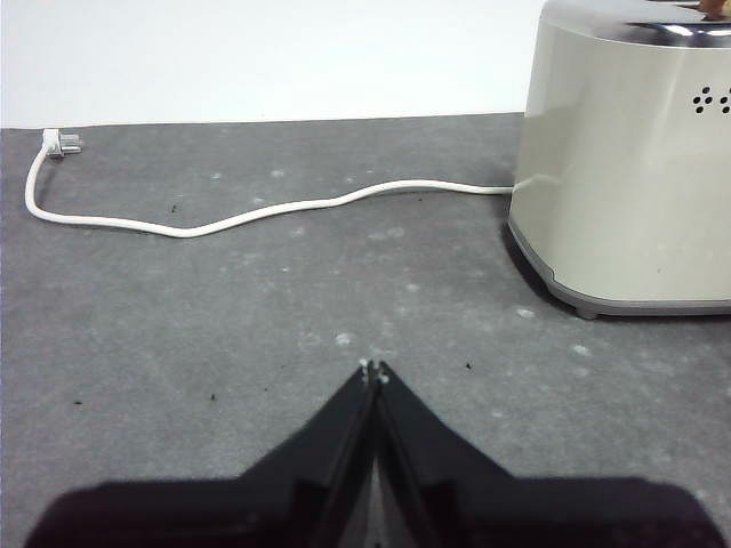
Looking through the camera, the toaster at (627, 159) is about 27.9 cm away.
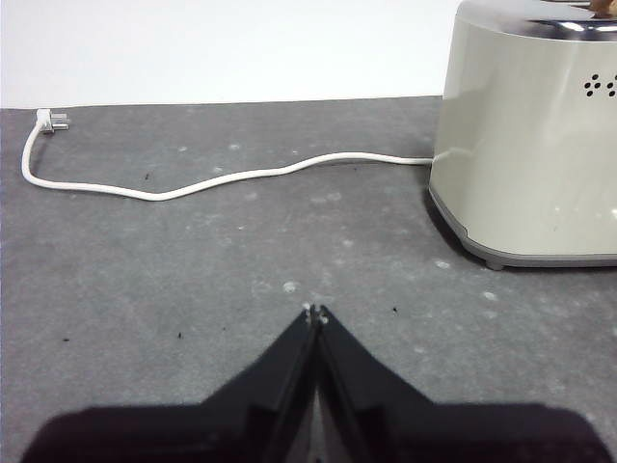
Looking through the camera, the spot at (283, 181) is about 47.4 cm away.
